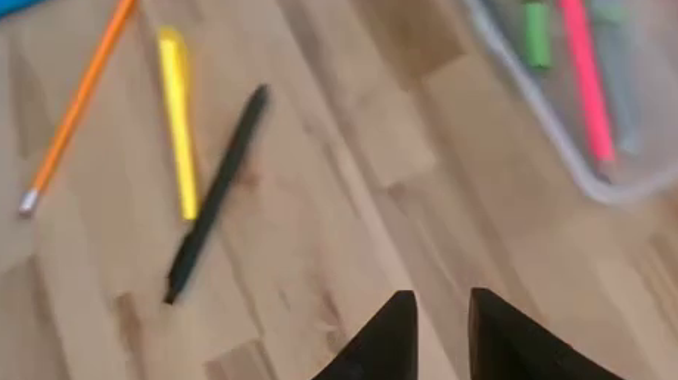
Along where the gripper points, the separation between its tips and the black pen located at (186, 257) is 16.4 cm.
The horizontal and vertical correction to target the pink pen located at (569, 9) is 8.4 cm to the right and 7.5 cm up.
The yellow highlighter located at (173, 50) is positioned to the gripper's left.
To reach the black pen located at (186, 257), the hand has to go left.
